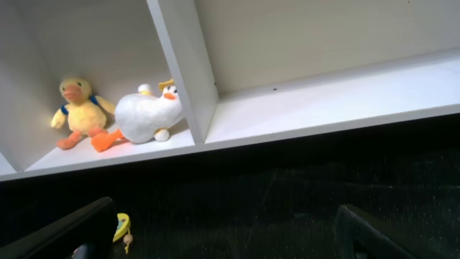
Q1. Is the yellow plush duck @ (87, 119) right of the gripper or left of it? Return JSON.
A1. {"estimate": "left"}

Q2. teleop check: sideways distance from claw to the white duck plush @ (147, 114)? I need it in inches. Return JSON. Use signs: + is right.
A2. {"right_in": -4.8}

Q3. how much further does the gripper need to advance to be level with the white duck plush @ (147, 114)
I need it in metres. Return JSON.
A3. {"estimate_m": 0.237}

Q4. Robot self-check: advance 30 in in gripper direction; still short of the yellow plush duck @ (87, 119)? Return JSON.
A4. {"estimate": false}

